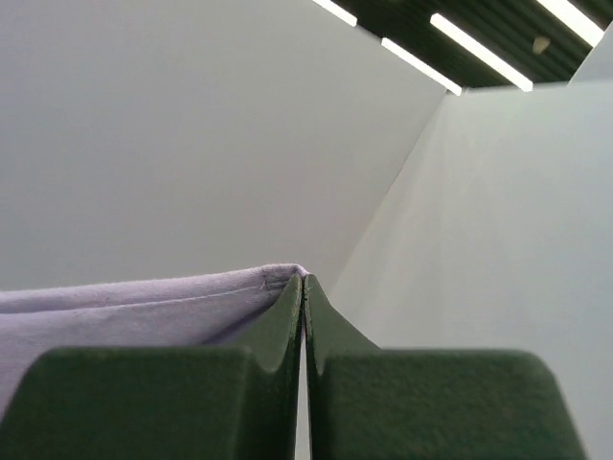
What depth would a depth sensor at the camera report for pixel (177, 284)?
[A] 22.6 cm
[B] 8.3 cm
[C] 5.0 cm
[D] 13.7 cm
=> D
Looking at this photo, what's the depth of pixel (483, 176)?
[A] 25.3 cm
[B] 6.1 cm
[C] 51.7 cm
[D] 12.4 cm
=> C
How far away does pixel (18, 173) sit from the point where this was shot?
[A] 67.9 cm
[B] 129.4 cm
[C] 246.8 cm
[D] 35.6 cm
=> A
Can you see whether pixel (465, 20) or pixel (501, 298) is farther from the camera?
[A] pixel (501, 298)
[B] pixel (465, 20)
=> B
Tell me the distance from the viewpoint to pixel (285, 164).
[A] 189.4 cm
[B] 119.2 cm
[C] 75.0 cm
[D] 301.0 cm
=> C
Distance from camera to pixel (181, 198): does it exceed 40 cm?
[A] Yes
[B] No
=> A
